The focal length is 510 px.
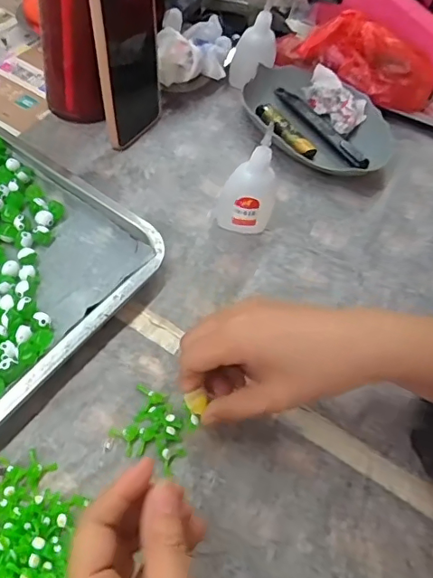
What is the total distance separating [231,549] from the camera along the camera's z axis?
309mm

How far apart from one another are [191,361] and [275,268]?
0.156 metres

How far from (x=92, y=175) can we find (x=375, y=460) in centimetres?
32.1

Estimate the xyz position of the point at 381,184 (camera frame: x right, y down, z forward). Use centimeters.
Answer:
(15.1, -10.1, 51.8)

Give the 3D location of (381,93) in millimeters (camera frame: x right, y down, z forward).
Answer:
(163, -202, 554)

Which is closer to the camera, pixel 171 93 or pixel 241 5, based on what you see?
pixel 171 93

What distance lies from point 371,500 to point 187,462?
0.114 m

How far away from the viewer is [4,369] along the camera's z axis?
32.4cm

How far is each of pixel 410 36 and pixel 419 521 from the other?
1.641 ft

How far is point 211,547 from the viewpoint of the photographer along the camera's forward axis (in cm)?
30.7

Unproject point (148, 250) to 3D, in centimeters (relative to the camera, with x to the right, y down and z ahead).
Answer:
(-5.6, -3.2, 40.0)

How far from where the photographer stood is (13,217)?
0.400 m

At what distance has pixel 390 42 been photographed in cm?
55.4

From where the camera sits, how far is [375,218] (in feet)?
1.603

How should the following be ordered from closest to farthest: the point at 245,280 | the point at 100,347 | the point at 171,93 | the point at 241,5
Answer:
the point at 100,347 → the point at 245,280 → the point at 171,93 → the point at 241,5

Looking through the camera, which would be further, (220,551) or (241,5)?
(241,5)

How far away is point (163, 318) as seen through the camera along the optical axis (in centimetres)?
39.0

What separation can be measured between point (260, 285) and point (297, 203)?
105 millimetres

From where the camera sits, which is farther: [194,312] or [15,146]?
[15,146]

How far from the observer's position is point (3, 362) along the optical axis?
0.324 m

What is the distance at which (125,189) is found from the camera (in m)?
0.461

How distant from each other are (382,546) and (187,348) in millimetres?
162

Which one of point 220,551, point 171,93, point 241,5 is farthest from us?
point 241,5
